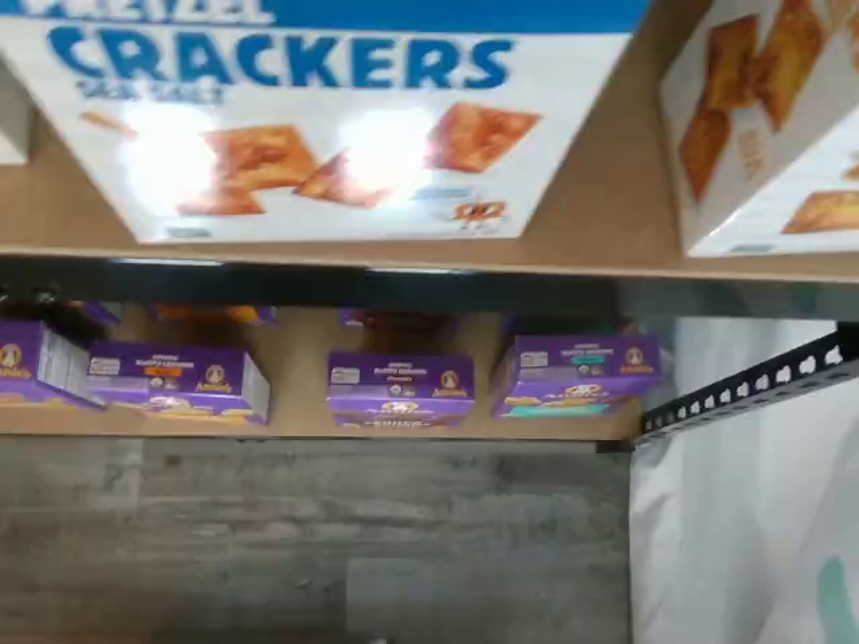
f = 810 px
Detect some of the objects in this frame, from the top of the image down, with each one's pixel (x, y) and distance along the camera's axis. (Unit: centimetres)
1. pretzel cracker box: [761, 102]; 24.5 cm
2. pretzel cracker box: [206, 121]; 21.1 cm
3. black metal shelf: [22, 278]; 32.9 cm
4. purple snack box: [106, 314]; 92.0 cm
5. purple snack box: [262, 315]; 92.3 cm
6. purple snack box: [346, 317]; 92.1 cm
7. black metal shelf: [831, 360]; 55.9 cm
8. purple snack box: [39, 366]; 74.4 cm
9. purple snack box: [540, 376]; 76.7 cm
10. purple snack box: [189, 381]; 74.3 cm
11. purple snack box: [375, 391]; 75.1 cm
12. white plastic sheet: [737, 525]; 95.9 cm

